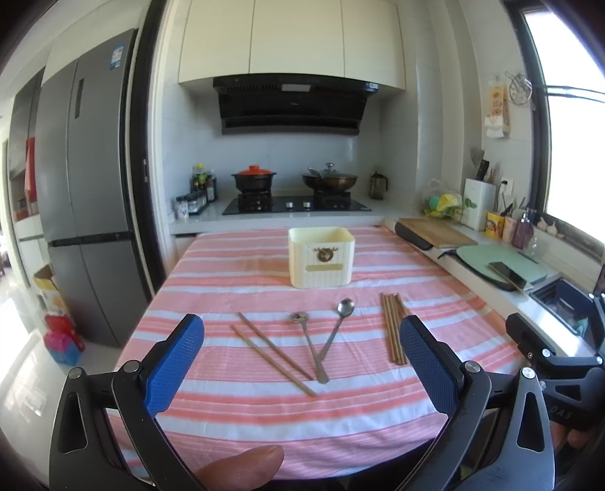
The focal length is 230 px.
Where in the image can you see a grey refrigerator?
(85,181)

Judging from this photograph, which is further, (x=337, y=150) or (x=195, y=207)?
(x=337, y=150)

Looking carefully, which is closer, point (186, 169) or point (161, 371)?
point (161, 371)

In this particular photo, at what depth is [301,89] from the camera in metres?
1.087

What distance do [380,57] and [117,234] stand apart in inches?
66.05

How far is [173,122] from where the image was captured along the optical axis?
912mm

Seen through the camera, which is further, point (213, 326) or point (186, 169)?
point (186, 169)

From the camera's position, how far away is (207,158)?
137.5cm

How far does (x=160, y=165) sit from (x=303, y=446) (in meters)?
1.056

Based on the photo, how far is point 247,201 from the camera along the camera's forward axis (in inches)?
47.44

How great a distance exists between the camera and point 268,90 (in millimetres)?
1085

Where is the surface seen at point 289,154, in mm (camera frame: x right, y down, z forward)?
(-69, -631, 1452)

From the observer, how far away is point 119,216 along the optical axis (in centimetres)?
83.8

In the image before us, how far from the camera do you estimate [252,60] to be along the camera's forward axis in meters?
0.876

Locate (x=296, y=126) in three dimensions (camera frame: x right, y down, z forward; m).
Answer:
(-0.023, -0.771, 1.319)

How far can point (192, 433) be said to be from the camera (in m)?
0.223

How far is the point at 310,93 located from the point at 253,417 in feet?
4.729

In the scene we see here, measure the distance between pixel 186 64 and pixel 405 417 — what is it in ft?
5.045
